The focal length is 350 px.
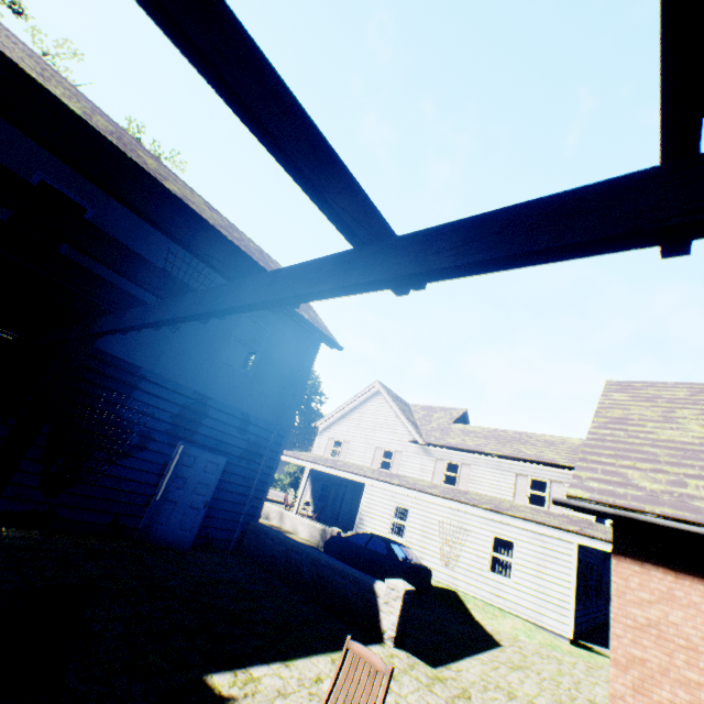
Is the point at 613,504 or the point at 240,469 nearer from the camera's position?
the point at 613,504

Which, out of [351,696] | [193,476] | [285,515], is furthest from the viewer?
[285,515]

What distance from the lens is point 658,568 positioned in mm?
5043

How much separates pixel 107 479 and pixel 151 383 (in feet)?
7.07

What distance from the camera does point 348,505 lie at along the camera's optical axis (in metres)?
25.9

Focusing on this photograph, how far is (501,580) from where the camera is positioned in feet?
46.9

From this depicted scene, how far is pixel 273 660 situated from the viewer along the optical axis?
4.73 metres

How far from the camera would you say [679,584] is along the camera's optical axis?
4.86 metres

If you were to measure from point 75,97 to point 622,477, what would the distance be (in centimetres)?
1634

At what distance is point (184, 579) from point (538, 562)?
527 inches

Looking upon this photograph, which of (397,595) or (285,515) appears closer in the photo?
(397,595)

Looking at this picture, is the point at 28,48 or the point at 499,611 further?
the point at 499,611

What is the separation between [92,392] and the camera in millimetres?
7309

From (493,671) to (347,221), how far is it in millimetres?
10927

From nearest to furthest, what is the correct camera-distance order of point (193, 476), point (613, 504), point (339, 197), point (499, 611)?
point (339, 197) < point (613, 504) < point (193, 476) < point (499, 611)

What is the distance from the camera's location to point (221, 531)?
30.9 ft

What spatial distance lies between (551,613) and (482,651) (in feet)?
17.8

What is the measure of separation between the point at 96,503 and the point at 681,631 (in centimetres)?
1005

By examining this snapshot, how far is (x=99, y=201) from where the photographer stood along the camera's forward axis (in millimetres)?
7457

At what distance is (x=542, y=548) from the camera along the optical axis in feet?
45.9

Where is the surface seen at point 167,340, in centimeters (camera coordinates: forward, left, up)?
(845, 442, 28)

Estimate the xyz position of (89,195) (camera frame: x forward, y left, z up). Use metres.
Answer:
(7.33, 5.46, 3.26)

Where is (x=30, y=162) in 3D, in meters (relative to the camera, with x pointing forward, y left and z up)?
(6.63, 6.06, 3.58)
